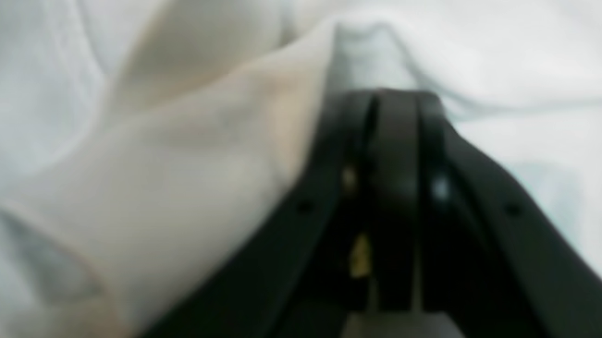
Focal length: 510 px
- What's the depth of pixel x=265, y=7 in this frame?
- 5 inches
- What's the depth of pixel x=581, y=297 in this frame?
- 2 inches
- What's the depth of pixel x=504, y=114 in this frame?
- 5 inches
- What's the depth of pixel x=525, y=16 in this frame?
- 5 inches
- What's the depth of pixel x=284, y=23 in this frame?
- 5 inches
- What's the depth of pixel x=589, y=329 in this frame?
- 2 inches
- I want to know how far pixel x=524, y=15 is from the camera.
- 5 inches
